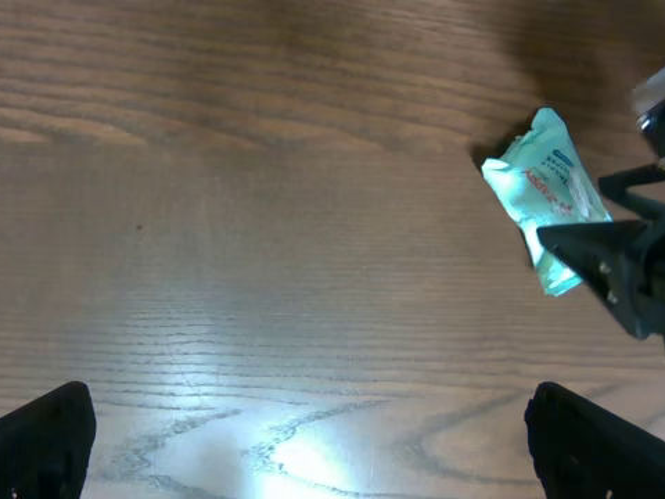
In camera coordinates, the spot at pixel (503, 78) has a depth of 340mm.
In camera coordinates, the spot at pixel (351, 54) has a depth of 316mm.
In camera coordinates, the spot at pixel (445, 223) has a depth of 337mm.
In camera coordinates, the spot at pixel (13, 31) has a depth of 271mm.
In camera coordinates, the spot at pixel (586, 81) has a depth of 354mm.
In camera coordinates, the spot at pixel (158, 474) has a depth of 304mm.
